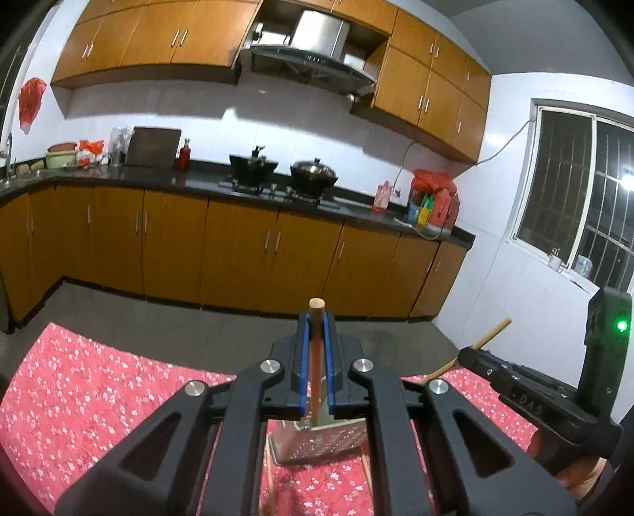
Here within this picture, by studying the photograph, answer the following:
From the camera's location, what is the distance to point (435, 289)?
1.788 meters

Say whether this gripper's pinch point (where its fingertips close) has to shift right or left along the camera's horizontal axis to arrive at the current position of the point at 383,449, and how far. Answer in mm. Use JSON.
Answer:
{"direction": "right", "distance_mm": 17}

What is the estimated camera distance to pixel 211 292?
1341 mm

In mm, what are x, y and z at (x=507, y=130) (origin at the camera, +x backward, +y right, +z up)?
(-1304, 1552, 1040)

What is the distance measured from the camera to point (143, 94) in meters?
1.141

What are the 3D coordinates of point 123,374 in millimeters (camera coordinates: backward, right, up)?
(-268, -313, -188)

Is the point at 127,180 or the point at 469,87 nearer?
the point at 127,180

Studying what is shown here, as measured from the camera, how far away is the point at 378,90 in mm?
1256

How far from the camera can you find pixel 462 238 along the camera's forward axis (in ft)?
5.827

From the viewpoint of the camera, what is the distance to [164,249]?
1.157 meters

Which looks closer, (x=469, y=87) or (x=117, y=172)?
(x=117, y=172)

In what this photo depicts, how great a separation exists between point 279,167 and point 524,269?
1901mm

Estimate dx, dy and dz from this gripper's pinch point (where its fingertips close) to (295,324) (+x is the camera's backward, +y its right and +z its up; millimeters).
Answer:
(-1424, -132, -395)

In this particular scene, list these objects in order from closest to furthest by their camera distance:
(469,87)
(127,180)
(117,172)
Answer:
(127,180), (117,172), (469,87)

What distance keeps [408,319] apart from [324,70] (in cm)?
197.2

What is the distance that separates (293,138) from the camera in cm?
159.9

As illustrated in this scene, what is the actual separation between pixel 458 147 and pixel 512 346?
1555 millimetres

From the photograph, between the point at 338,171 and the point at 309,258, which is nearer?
the point at 309,258

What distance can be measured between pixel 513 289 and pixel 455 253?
22.11 inches

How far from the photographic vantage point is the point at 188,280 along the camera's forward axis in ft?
4.177

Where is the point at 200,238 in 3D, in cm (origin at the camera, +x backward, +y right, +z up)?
(-119.1, -61.5, 10.8)

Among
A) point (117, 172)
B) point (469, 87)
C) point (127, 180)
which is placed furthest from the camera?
point (469, 87)

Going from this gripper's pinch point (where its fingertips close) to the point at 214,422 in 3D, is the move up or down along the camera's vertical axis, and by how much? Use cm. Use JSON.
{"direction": "down", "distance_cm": 1.9}

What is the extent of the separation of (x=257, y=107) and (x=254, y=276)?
3.833ft

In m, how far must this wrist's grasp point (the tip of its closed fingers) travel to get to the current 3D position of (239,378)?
0.066

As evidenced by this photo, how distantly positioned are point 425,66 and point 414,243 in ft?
4.380

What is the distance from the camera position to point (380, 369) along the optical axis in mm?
76
